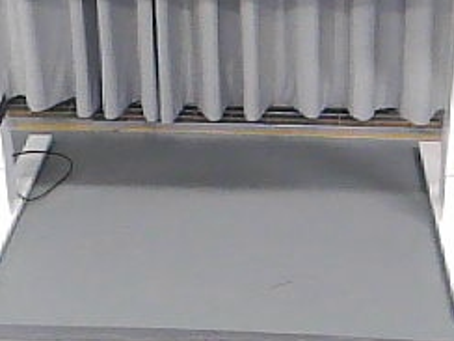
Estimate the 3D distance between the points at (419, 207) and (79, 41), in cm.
100.3
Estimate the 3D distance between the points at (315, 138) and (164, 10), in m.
0.553
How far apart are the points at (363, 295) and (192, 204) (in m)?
0.480
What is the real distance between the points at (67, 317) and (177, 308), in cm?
24.1
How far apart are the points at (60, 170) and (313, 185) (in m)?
0.656
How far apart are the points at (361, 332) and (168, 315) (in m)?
0.401
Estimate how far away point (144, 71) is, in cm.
251.8
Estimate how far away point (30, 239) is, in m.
2.120
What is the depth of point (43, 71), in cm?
256.7
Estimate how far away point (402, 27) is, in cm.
243.9
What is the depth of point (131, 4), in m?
2.473
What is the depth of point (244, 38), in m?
2.478
